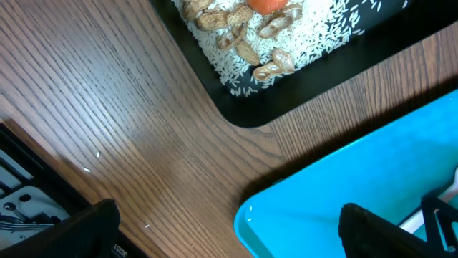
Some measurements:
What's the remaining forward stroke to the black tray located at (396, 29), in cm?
11.6 cm.
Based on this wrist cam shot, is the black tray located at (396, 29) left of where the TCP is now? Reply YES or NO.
NO.
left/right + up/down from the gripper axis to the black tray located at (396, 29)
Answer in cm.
Right by 12.4 cm, up by 6.4 cm.
